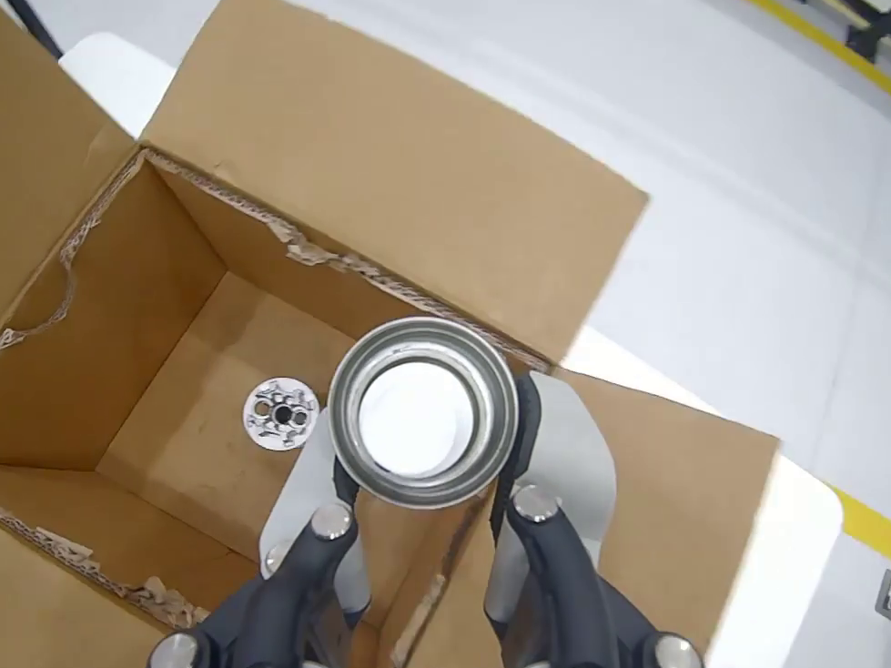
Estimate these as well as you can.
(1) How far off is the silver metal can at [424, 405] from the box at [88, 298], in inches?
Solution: ~12.3 in
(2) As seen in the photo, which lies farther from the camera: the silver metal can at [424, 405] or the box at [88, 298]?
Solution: the box
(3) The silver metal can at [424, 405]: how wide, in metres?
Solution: ~0.044 m
